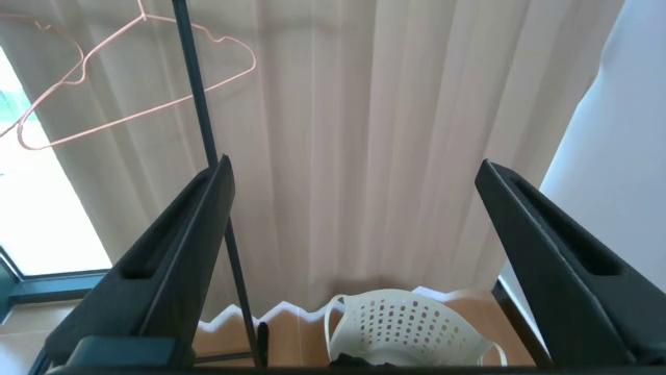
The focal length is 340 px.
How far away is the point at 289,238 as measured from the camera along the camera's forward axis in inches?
45.92

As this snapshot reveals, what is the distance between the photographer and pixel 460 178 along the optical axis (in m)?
1.06

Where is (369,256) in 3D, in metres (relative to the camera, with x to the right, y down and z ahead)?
(0.136, 0.252, 1.229)

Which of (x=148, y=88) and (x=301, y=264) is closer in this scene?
(x=148, y=88)

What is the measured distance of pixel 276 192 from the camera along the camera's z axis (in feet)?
3.46

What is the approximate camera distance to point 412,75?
2.756 ft

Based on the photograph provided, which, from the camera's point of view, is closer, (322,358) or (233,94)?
(233,94)

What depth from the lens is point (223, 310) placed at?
1.36 m

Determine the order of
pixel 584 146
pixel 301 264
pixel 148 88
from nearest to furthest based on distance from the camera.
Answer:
pixel 148 88
pixel 584 146
pixel 301 264

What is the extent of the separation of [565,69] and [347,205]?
27.64 inches

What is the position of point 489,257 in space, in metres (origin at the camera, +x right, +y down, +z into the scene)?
(0.626, 0.281, 1.346)

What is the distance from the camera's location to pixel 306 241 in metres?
1.15

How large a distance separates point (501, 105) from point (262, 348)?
1122 millimetres

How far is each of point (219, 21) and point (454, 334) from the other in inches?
42.57

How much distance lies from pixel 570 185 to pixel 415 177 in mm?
483

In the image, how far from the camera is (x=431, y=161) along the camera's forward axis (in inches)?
39.70

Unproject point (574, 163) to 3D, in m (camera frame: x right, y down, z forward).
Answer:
(0.735, -0.073, 1.020)

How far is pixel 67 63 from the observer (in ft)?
2.43

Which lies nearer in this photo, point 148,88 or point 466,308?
point 148,88

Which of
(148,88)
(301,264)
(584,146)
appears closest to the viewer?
(148,88)

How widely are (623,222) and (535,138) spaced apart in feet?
1.02

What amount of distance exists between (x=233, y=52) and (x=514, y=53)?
2.233 ft

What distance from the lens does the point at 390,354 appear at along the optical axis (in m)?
1.23
